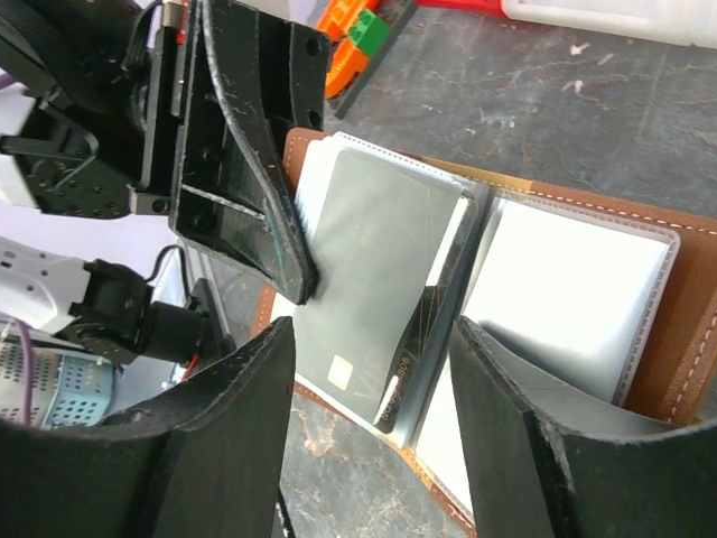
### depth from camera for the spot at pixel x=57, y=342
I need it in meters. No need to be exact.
0.82 meters.

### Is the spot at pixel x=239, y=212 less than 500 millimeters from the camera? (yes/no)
Yes.

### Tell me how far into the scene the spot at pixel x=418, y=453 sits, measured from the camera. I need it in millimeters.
156 millimeters.

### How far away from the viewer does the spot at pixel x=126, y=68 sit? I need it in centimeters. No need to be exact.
25 centimeters.

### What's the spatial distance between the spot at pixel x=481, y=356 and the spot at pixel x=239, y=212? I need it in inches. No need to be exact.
5 inches.

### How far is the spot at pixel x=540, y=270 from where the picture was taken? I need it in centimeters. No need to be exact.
12 centimeters.

